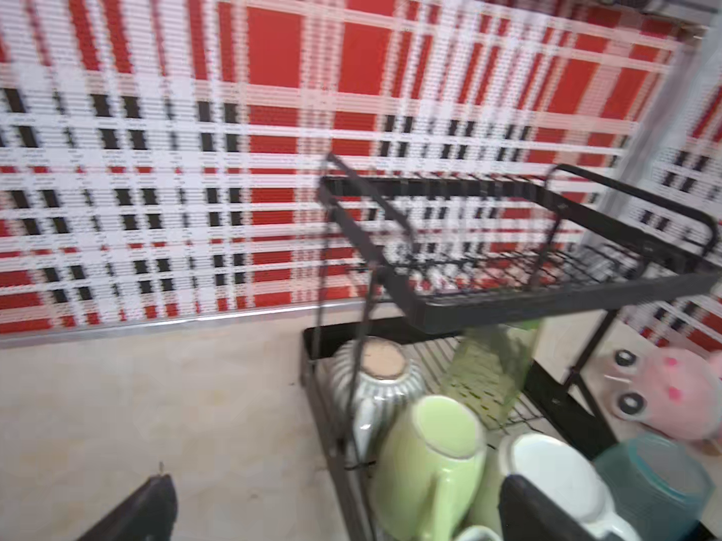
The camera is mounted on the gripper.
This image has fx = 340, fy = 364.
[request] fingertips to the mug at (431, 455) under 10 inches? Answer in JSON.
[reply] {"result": true}
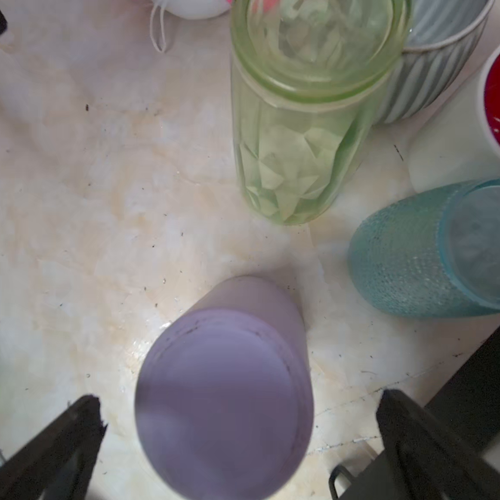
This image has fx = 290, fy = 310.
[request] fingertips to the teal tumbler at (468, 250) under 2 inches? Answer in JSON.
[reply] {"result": false}
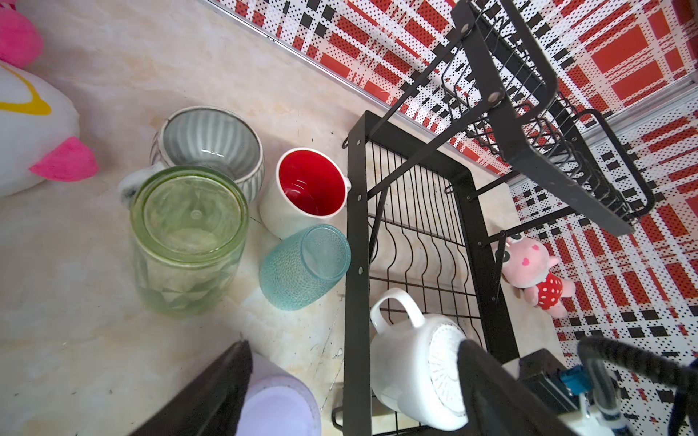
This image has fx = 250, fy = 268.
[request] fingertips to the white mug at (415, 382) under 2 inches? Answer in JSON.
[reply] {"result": false}
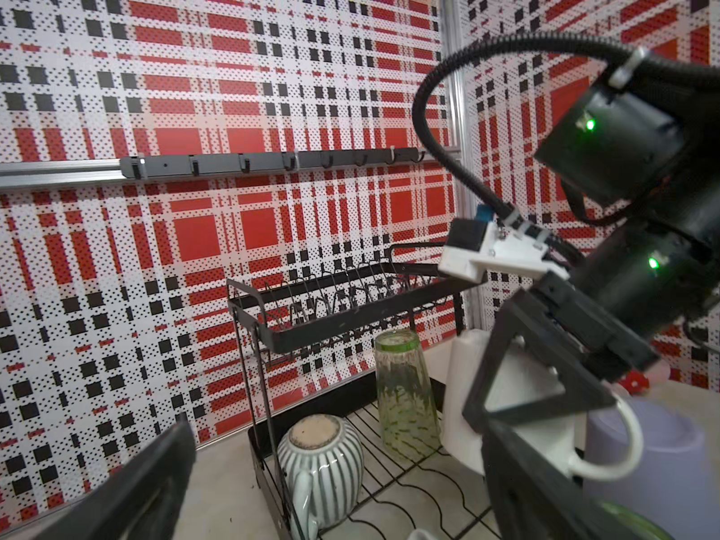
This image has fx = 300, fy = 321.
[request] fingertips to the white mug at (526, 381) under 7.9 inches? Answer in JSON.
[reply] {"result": true}
